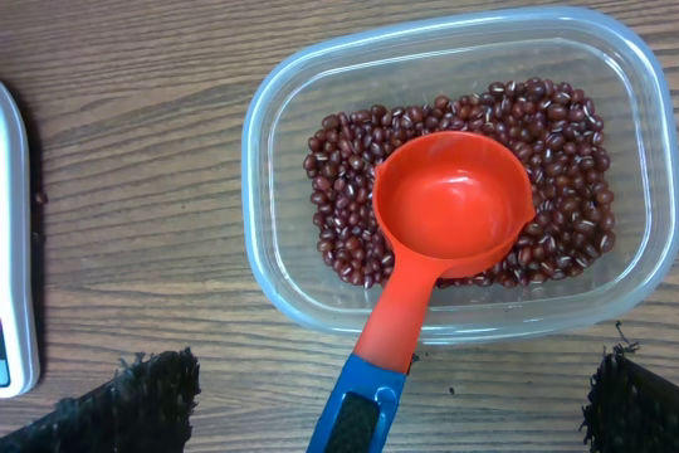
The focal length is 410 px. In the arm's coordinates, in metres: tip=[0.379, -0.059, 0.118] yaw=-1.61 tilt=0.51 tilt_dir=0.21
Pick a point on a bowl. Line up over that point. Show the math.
Bowl: pixel (395, 64)
Spot straight below the gripper: (416, 336)
Error right in the image ≈ -0.011 m
Error up in the image ≈ 0.103 m
Image right, in the arm's axes = (cos(yaw), sin(yaw)) = (cos(-1.61), sin(-1.61)) = (-0.039, -0.999)
Image up, in the arm's axes = (-sin(yaw), cos(yaw)) = (0.999, -0.039)
Move = error right * image right + error up * image up = -0.011 * (-0.039, -0.999) + 0.103 * (0.999, -0.039) = (0.103, 0.007) m
Target = tip + move = (0.379, -0.059) + (0.103, 0.007) = (0.482, -0.052) m
Length of the move = sqrt(0.103^2 + 0.007^2) = 0.103 m
Lined up already (within 0.02 m)? 0.103 >= 0.02, so no
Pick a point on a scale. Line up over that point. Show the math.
Scale: pixel (18, 332)
Spot straight below the gripper: (416, 336)
Error right in the image ≈ -0.243 m
Error up in the image ≈ -0.022 m
Image right, in the arm's axes = (cos(yaw), sin(yaw)) = (cos(-1.61), sin(-1.61)) = (-0.039, -0.999)
Image up, in the arm's axes = (-sin(yaw), cos(yaw)) = (0.999, -0.039)
Move = error right * image right + error up * image up = -0.243 * (-0.039, -0.999) + (-0.022) * (0.999, -0.039) = (-0.013, 0.244) m
Target = tip + move = (0.379, -0.059) + (-0.013, 0.244) = (0.366, 0.185) m
Length of the move = sqrt((-0.013)^2 + 0.244^2) = 0.244 m
Lined up already (within 0.02 m)? 0.244 >= 0.02, so no
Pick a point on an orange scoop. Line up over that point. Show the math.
Orange scoop: pixel (454, 206)
Spot straight below the gripper: (416, 336)
Error right in the image ≈ 0.012 m
Error up in the image ≈ 0.049 m
Image right, in the arm's axes = (cos(yaw), sin(yaw)) = (cos(-1.61), sin(-1.61)) = (-0.039, -0.999)
Image up, in the arm's axes = (-sin(yaw), cos(yaw)) = (0.999, -0.039)
Move = error right * image right + error up * image up = 0.012 * (-0.039, -0.999) + 0.049 * (0.999, -0.039) = (0.048, -0.014) m
Target = tip + move = (0.379, -0.059) + (0.048, -0.014) = (0.427, -0.073) m
Length of the move = sqrt(0.048^2 + (-0.014)^2) = 0.050 m
Lined up already (within 0.02 m)? 0.050 >= 0.02, so no
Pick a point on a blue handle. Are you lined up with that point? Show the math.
Blue handle: pixel (370, 384)
Spot straight below the gripper: (416, 336)
Error right in the image ≈ -0.014 m
Error up in the image ≈ -0.015 m
Image right, in the arm's axes = (cos(yaw), sin(yaw)) = (cos(-1.61), sin(-1.61)) = (-0.039, -0.999)
Image up, in the arm's axes = (-sin(yaw), cos(yaw)) = (0.999, -0.039)
Move = error right * image right + error up * image up = -0.014 * (-0.039, -0.999) + (-0.015) * (0.999, -0.039) = (-0.014, 0.015) m
Target = tip + move = (0.379, -0.059) + (-0.014, 0.015) = (0.365, -0.044) m
Length of the move = sqrt((-0.014)^2 + 0.015^2) = 0.021 m
Lined up (within 0.02 m)? 0.021 >= 0.02, so no
